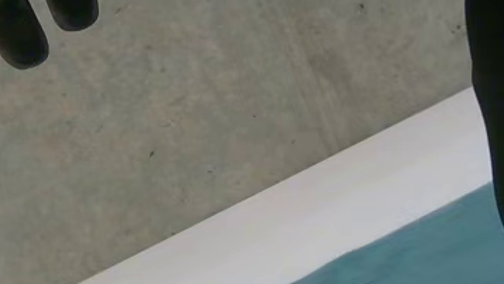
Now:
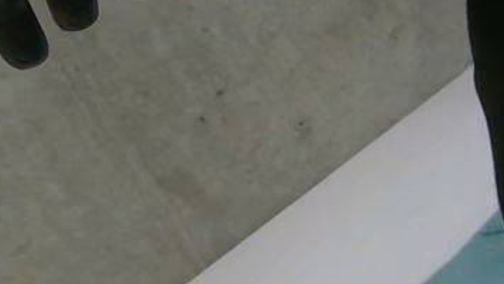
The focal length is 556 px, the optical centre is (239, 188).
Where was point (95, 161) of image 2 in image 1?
[255, 30]
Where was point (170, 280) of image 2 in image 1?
[304, 156]
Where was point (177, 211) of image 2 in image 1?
[322, 92]
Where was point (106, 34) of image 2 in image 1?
out of view
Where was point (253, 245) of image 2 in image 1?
[390, 135]
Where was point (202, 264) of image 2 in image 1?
[336, 147]
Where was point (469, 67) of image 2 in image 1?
out of view
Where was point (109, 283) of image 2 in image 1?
[249, 147]
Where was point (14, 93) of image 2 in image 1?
out of view
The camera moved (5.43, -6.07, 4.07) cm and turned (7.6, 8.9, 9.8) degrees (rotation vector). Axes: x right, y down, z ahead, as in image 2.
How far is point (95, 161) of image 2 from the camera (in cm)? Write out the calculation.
Match in image 1: (255, 30)
Lens distortion: small
Corrected for the turn = (255, 30) rotated by (-7.6, -8.9, -9.8) degrees = (149, 113)
Shift in x = 149 - 95 = 54 px
Pixels from centre = 149 - 239 = -90 px
Depth = (focal length * move right - pixels from centre * move ahead) / shift = (556 * 5.43 - (-90) * 4.07) / 54 = (3019.08 - (-366.3)) / 54 = 3385.38 / 54 = 62.7 cm
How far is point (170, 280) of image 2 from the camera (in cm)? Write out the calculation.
Match in image 1: (304, 156)
Lens distortion: small
Corrected for the turn = (304, 156) rotated by (-7.6, -8.9, -9.8) degrees = (218, 226)
Shift in y = 226 - 280 = -54 px
Pixels from centre = 226 - 188 = 38 px
Depth = (focal length * move down - pixels from centre * move ahead) / shift = (556 * (-6.07) - 38 * 4.07) / (-54) = (-3374.92 - 154.66) / (-54) = -3529.58 / (-54) = 65.4 cm
